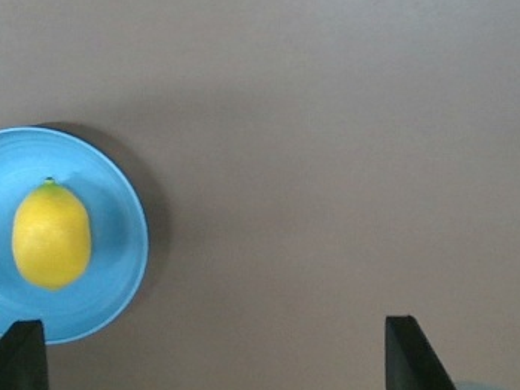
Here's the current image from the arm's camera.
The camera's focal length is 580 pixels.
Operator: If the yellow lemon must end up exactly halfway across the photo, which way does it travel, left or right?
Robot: Right
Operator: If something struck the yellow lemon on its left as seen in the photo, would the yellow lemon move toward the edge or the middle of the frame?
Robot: The middle
